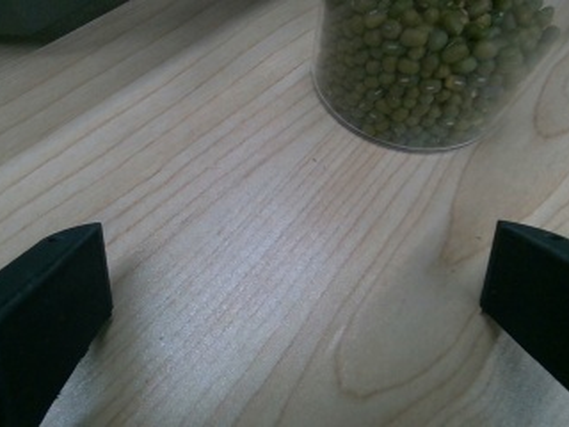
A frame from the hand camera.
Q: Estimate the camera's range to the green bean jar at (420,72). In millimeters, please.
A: About 93 millimeters.
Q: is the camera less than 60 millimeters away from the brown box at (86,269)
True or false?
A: No brown box in view, so I can't say.
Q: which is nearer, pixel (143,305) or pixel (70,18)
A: Pixel (143,305) is closer.
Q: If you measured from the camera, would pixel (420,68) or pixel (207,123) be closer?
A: The closer one is pixel (420,68).
